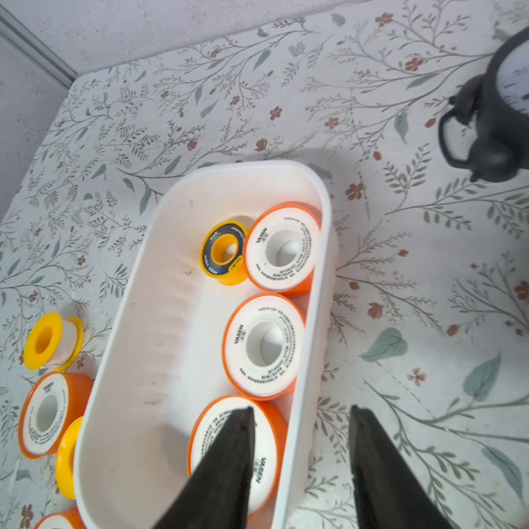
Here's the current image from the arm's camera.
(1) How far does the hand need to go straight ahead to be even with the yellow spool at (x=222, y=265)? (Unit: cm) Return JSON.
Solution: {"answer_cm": 17.5}
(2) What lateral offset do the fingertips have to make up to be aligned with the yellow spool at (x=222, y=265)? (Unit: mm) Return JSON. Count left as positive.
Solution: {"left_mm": 72}
